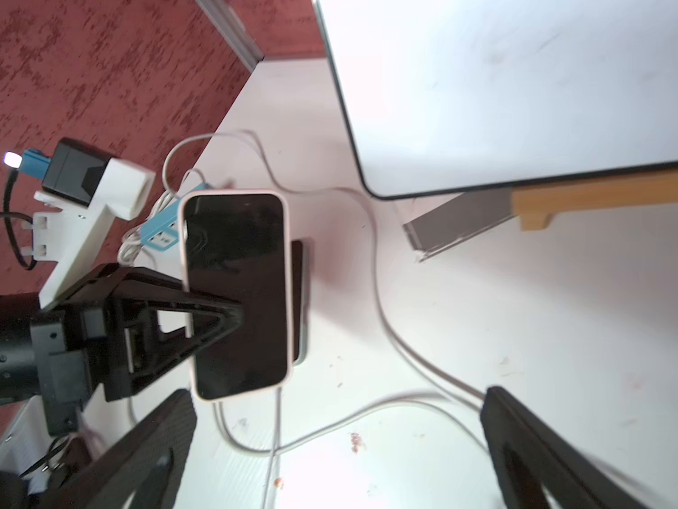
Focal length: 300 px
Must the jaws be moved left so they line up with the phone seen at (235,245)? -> yes
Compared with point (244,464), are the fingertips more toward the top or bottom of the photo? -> top
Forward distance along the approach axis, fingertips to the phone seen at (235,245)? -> roughly 0.129 m
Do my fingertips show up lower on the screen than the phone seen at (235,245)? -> yes
